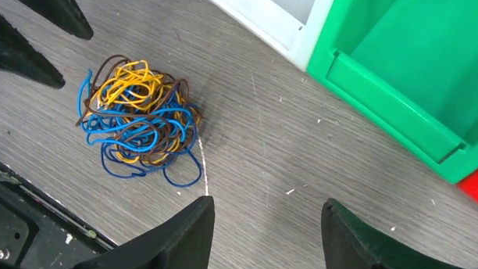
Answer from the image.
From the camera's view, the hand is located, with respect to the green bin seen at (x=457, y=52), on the left.
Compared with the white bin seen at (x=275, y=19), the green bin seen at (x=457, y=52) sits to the right in the photo.
